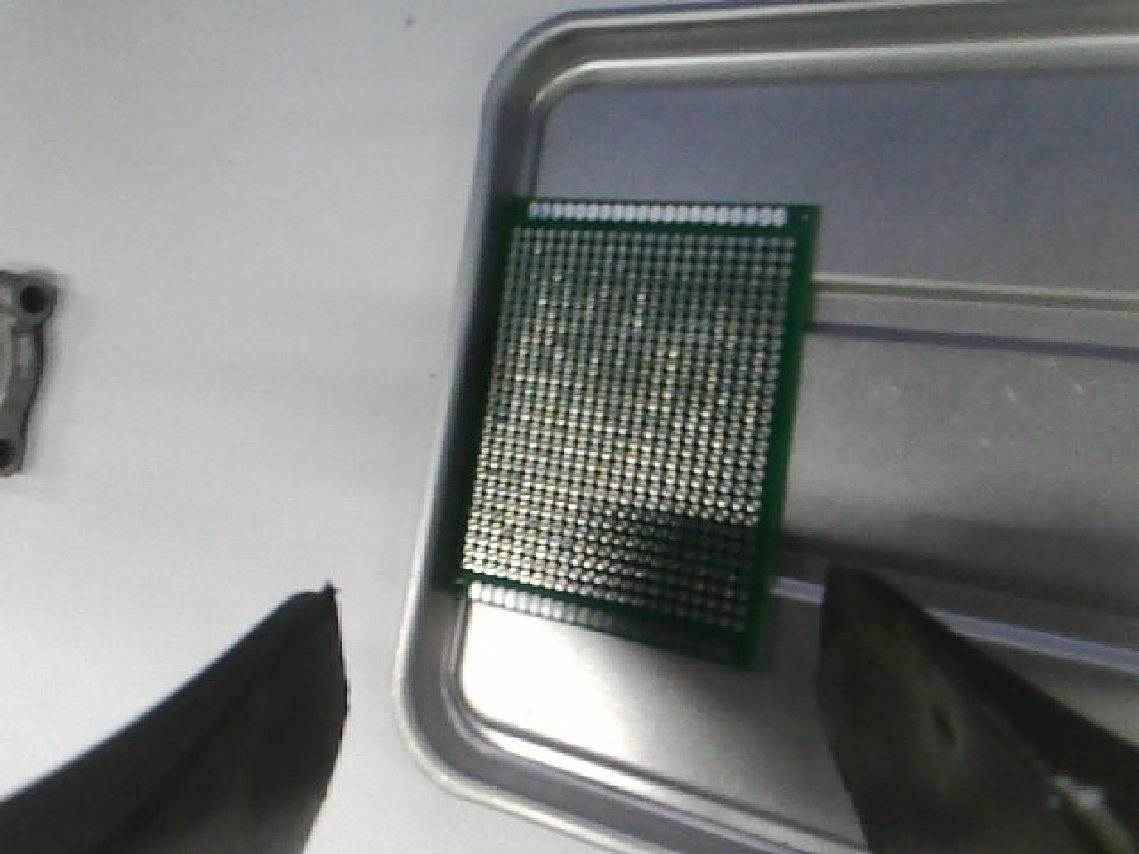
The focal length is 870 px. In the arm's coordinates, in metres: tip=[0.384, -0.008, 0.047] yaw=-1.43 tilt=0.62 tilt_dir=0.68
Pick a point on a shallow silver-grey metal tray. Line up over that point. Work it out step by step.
Shallow silver-grey metal tray: at (958, 134)
Where the gripper would land: (666, 622)
Offset right in the picture ≈ 0.054 m
Offset up in the picture ≈ 0.079 m
Picture right, in the arm's axes = (cos(yaw), sin(yaw)) = (cos(-1.43), sin(-1.43)) = (0.140, -0.990)
Picture up, in the arm's axes = (-sin(yaw), cos(yaw)) = (0.990, 0.140)
Move = offset right × picture right + offset up × picture up = 0.054 × (0.140, -0.990) + 0.079 × (0.990, 0.140) = (0.086, -0.042) m
Target = tip + move = (0.384, -0.008) + (0.086, -0.042) = (0.470, -0.050) m
Distance to move = √(0.086² + (-0.042)²) = 0.096 m
Already lined up (within 0.02 m)? 0.096 ≥ 0.02, so no
